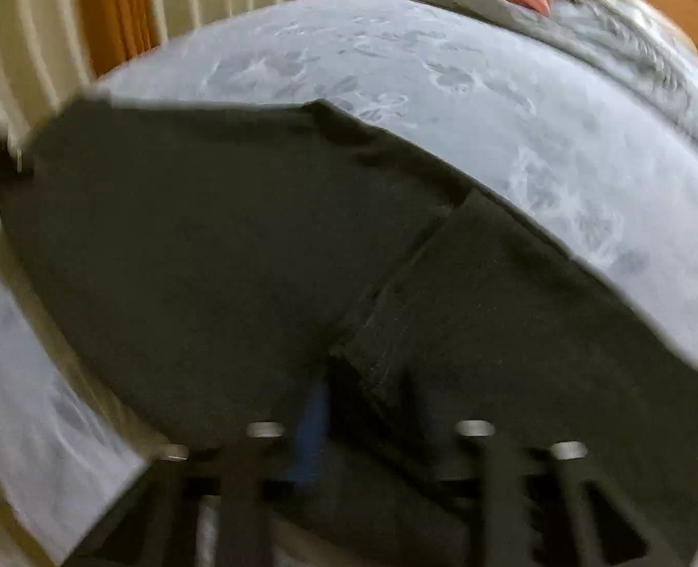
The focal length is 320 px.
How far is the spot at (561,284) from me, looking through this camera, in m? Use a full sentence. Measured from the camera, the spot at (561,284) is 0.152 metres away.
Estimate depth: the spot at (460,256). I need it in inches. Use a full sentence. The camera is separated from the spot at (460,256) by 6.2 inches.
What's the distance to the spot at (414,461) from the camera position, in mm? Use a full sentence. The spot at (414,461) has a depth from the camera of 105 millimetres.
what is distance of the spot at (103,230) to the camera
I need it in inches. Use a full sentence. The camera sees the spot at (103,230) at a depth of 6.6 inches.
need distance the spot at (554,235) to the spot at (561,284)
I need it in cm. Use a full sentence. The estimated distance from the spot at (561,284) to the spot at (554,235) is 3.5 centimetres.
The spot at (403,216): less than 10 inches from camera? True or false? true
